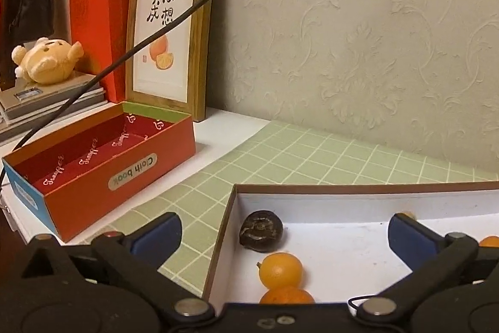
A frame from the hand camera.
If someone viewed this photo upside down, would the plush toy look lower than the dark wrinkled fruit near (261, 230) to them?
Yes.

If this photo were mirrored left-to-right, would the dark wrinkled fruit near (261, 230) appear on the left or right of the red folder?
Left.

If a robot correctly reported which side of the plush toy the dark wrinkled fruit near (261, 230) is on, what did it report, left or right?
Right.

